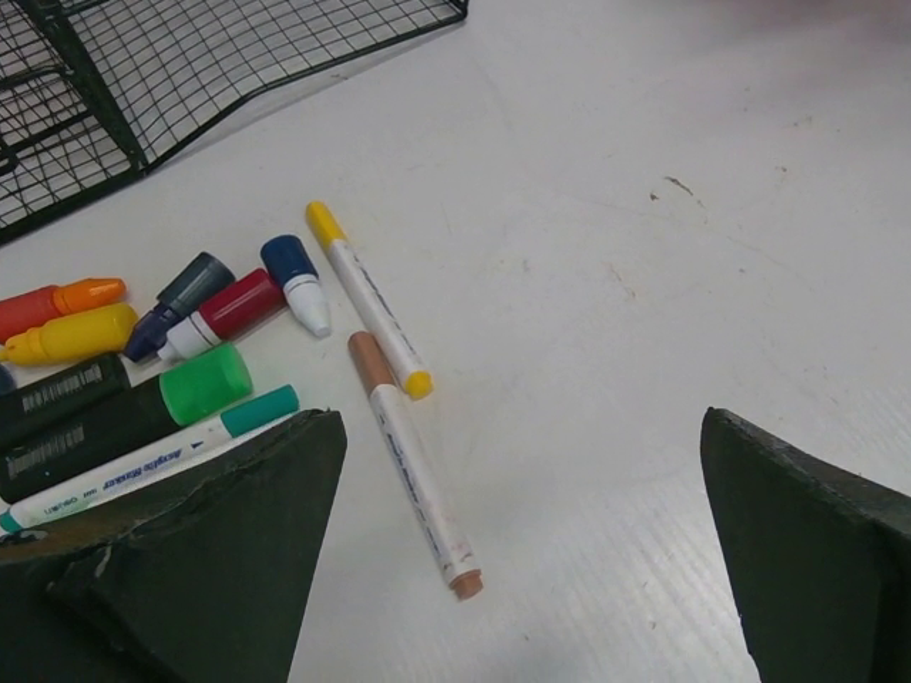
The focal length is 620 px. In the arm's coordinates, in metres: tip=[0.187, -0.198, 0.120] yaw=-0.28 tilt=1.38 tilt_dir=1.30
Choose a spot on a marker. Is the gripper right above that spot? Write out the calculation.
Marker: at (434, 512)
Where the gripper would land: (532, 523)
Offset right in the picture ≈ -0.037 m
Offset up in the picture ≈ 0.002 m
Picture right, in the arm's axes = (cos(yaw), sin(yaw)) = (cos(-0.28), sin(-0.28)) = (0.961, -0.276)
Picture up, in the arm's axes = (-sin(yaw), cos(yaw)) = (0.276, 0.961)
Move = offset right × picture right + offset up × picture up = -0.037 × (0.961, -0.276) + 0.002 × (0.276, 0.961) = (-0.035, 0.012) m
New position = tip + move = (0.187, -0.198) + (-0.035, 0.012) = (0.152, -0.186) m
Length of the move = √((-0.035)² + 0.012²) = 0.037 m
Lined up (within 0.02 m)? 0.037 ≥ 0.02, so no
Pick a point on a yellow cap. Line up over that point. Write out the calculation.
Yellow cap: at (91, 333)
Where the gripper would land: (532, 523)
Offset right in the picture ≈ -0.197 m
Offset up in the picture ≈ 0.080 m
Picture right, in the arm's axes = (cos(yaw), sin(yaw)) = (cos(-0.28), sin(-0.28)) = (0.961, -0.276)
Picture up, in the arm's axes = (-sin(yaw), cos(yaw)) = (0.276, 0.961)
Move = offset right × picture right + offset up × picture up = -0.197 × (0.961, -0.276) + 0.080 × (0.276, 0.961) = (-0.167, 0.131) m
New position = tip + move = (0.187, -0.198) + (-0.167, 0.131) = (0.020, -0.067) m
Length of the move = √((-0.167)² + 0.131²) = 0.212 m
Lined up before moving (within 0.02 m)? 0.212 ≥ 0.02, so no
